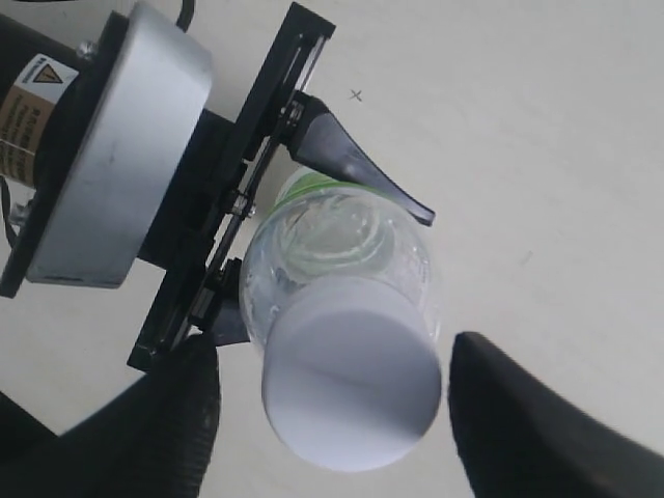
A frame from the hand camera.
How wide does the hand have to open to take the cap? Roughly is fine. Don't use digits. four centimetres
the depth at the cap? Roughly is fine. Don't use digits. eleven centimetres
